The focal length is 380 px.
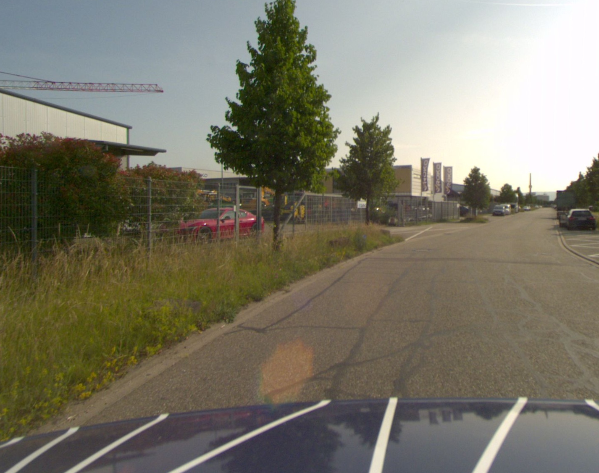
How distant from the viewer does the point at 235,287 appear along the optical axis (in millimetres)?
7285

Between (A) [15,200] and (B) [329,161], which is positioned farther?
(B) [329,161]

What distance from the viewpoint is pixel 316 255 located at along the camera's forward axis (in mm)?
9856

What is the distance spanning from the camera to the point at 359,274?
372 inches

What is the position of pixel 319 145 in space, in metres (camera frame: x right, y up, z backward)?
(0.53, 2.08, -8.82)

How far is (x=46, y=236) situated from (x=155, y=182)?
425 centimetres

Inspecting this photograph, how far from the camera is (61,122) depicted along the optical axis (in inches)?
1208

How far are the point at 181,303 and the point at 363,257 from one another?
23.9 feet

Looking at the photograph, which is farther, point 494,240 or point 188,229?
point 494,240

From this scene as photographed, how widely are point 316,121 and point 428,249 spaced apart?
826 cm

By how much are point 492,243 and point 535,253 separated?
3424 millimetres

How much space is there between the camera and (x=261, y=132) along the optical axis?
337 inches

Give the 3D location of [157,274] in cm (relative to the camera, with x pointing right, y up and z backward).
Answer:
(-193, -52, -628)

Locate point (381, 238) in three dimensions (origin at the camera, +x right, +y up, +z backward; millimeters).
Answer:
(3425, -100, -15357)

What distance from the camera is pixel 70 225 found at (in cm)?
841

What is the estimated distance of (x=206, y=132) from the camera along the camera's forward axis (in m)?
9.14

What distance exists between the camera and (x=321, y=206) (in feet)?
60.6

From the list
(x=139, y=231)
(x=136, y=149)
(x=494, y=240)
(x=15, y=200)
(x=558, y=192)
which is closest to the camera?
(x=15, y=200)

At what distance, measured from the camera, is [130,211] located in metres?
9.72

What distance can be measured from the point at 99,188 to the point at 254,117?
3.40m

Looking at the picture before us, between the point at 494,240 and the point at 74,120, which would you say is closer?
the point at 494,240

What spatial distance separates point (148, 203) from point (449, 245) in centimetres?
1103

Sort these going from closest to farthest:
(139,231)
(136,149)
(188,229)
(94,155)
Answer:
(94,155), (139,231), (188,229), (136,149)
